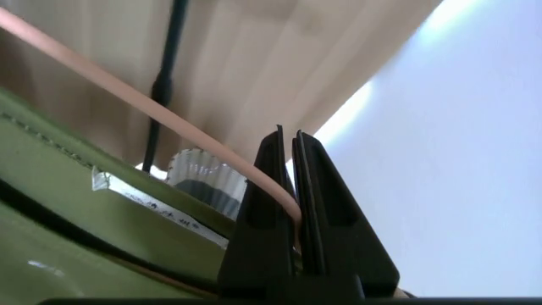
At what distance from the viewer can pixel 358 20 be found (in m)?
0.738

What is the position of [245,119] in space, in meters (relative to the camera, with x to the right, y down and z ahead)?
(-0.092, -0.126, 1.015)

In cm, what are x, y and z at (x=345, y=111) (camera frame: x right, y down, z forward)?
(27.2, -15.6, 100.9)

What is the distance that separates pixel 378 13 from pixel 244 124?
56.0 cm

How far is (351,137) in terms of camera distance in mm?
1000

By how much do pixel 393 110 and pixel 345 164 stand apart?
26.5 cm

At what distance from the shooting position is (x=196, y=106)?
3.006 ft

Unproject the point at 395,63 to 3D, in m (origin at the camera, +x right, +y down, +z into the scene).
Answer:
(0.381, -0.279, 0.843)

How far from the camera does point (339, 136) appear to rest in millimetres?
1042

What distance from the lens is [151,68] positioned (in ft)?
2.550

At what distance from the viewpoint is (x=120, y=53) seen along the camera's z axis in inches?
28.75

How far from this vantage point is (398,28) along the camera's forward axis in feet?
2.517

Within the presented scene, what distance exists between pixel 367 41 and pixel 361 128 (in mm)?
289

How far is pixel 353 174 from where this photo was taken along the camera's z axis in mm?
1004

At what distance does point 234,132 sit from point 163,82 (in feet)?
1.122

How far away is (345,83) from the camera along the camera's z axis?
925 millimetres

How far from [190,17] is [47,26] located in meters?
0.324

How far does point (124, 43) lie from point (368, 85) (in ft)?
2.421
